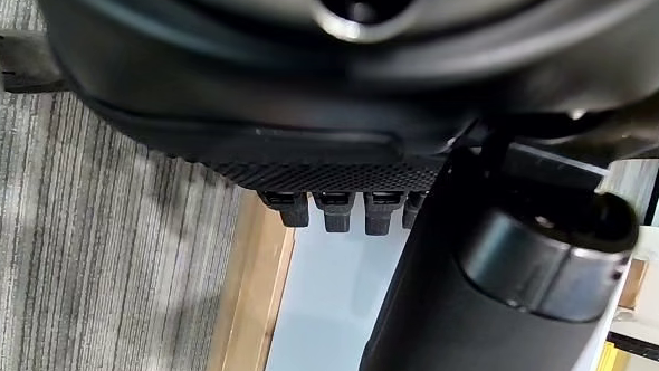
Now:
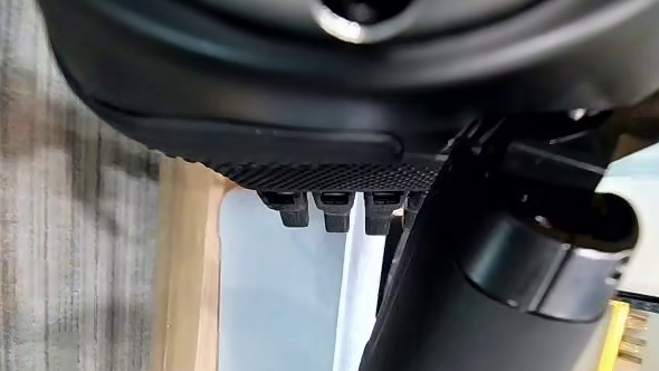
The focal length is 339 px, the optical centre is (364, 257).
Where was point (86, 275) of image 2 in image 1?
[164, 274]
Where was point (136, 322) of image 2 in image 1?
[201, 325]
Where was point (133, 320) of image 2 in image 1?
[199, 322]
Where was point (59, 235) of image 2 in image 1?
[147, 233]
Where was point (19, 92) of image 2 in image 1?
hidden
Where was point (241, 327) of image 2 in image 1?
[303, 351]
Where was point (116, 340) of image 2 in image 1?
[180, 340]
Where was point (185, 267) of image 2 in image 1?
[255, 278]
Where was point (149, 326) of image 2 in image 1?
[211, 331]
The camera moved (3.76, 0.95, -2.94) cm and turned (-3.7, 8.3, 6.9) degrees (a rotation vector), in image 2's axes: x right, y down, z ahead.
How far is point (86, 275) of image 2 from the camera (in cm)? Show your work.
In image 1: (164, 274)
Lens distortion: small
Corrected for the turn = (164, 274) rotated by (3.7, -8.3, -6.9) degrees = (95, 282)
Parallax in x = 95 − 86 = 9 px, too small to triangulate
Estimated depth ≈ 51.7 cm
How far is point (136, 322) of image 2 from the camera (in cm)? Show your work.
In image 1: (201, 325)
Lens distortion: small
Corrected for the turn = (201, 325) rotated by (3.7, -8.3, -6.9) degrees = (147, 331)
Parallax in x = 147 − 136 = 11 px
Pixels from centre = 147 − 364 = -217 px
Depth = (focal length × move right − pixels from centre × move ahead) ÷ parallax = (339 × 3.76 − (-217) × (-2.94)) ÷ 11 = (1274.64 − 637.98) ÷ 11 = 636.66 ÷ 11 = 57.9 cm
